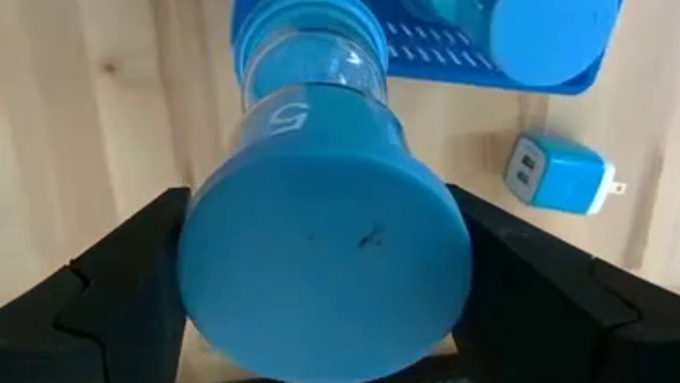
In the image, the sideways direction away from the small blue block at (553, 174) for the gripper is left.
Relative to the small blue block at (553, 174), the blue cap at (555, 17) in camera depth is closer.
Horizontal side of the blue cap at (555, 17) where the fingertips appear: left
